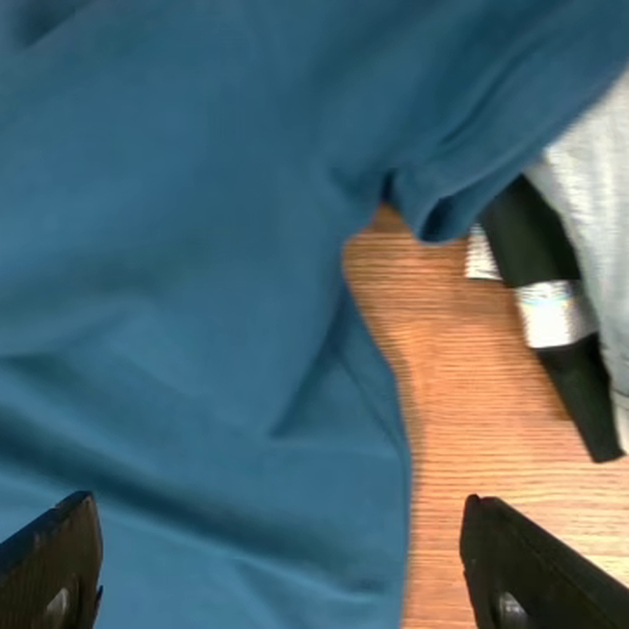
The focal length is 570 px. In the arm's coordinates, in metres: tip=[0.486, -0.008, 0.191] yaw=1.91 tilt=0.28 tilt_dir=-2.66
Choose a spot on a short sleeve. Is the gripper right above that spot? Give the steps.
Short sleeve: at (537, 53)
Spot straight below the gripper: (309, 333)
Offset right in the picture ≈ 0.077 m
Offset up in the picture ≈ 0.107 m
Picture right, in the arm's axes = (cos(yaw), sin(yaw)) = (cos(1.91), sin(1.91)) = (-0.333, 0.943)
Picture up, in the arm's axes = (-sin(yaw), cos(yaw)) = (-0.943, -0.333)
Move = offset right × picture right + offset up × picture up = 0.077 × (-0.333, 0.943) + 0.107 × (-0.943, -0.333) = (-0.127, 0.037) m
New position = tip + move = (0.486, -0.008) + (-0.127, 0.037) = (0.359, 0.029) m
Length of the move = √((-0.127)² + 0.037²) = 0.132 m
Lined up (within 0.02 m)? 0.132 ≥ 0.02, so no
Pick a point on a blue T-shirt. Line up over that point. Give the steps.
Blue T-shirt: at (63, 184)
Spot straight below the gripper: (309, 333)
Offset right in the picture ≈ -0.114 m
Offset up in the picture ≈ 0.067 m
Picture right, in the arm's axes = (cos(yaw), sin(yaw)) = (cos(1.91), sin(1.91)) = (-0.333, 0.943)
Picture up, in the arm's axes = (-sin(yaw), cos(yaw)) = (-0.943, -0.333)
Move = offset right × picture right + offset up × picture up = -0.114 × (-0.333, 0.943) + 0.067 × (-0.943, -0.333) = (-0.025, -0.130) m
New position = tip + move = (0.486, -0.008) + (-0.025, -0.130) = (0.461, -0.138) m
Length of the move = √((-0.025)² + (-0.130)²) = 0.132 m
Lined up already (within 0.02 m)? 0.132 ≥ 0.02, so no
